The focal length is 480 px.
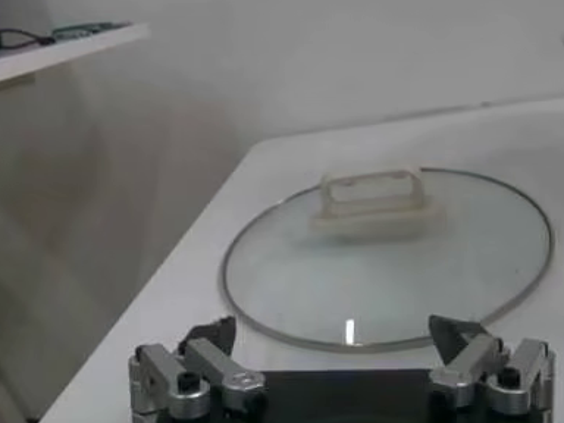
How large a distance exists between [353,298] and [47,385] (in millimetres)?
1121

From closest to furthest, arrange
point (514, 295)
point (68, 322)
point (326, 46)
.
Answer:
point (514, 295), point (326, 46), point (68, 322)

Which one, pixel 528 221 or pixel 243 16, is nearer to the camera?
pixel 528 221

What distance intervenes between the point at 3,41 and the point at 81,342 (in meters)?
0.660

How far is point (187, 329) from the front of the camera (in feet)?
1.226

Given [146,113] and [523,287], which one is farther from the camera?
[146,113]

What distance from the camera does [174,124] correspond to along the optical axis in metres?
0.813

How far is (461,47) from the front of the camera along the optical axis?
665mm

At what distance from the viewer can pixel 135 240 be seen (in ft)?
3.086

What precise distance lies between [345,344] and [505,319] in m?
0.106

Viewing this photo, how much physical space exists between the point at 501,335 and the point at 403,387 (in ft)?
0.530

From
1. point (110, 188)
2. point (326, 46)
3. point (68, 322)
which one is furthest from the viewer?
point (68, 322)

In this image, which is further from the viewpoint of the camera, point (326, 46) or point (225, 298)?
point (326, 46)

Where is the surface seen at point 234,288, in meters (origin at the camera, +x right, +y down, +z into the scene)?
(-0.039, 0.064, 0.407)

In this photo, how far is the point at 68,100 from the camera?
83.4 centimetres

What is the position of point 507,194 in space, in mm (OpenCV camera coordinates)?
(214, -16, 445)

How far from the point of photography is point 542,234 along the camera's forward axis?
374 millimetres

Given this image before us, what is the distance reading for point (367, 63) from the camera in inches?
27.73

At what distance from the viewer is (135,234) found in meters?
0.935

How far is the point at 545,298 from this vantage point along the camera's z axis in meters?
0.314

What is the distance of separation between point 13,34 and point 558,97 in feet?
2.670

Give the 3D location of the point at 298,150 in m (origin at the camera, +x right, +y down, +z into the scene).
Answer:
(0.025, -0.088, 0.701)

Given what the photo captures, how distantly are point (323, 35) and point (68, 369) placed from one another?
0.966 metres
